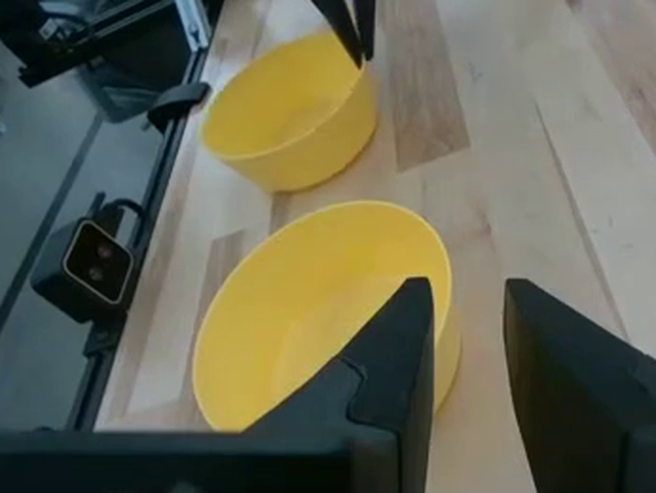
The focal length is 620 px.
Horizontally speaking, is the yellow bowl at (256, 126) right of the tool tip?
Answer: no
how far ahead of the gripper tips is the yellow bowl at (256, 126) along its axis
(Unit: centimeters)
Answer: 32.2 centimeters
